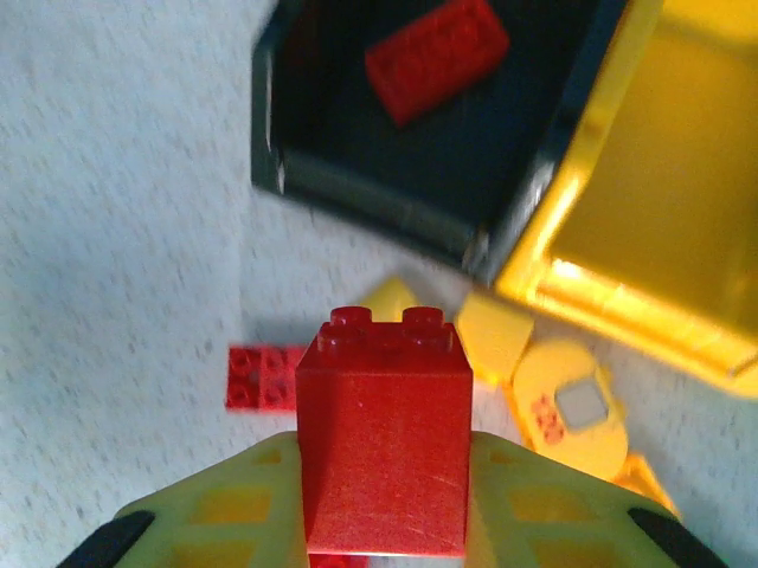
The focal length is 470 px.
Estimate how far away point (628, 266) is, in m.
0.228
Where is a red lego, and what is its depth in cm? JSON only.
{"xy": [383, 387], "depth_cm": 8.2}
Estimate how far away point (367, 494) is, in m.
0.084
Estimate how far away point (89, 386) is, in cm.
24.0
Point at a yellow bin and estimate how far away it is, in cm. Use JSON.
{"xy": [637, 245], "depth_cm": 22.9}
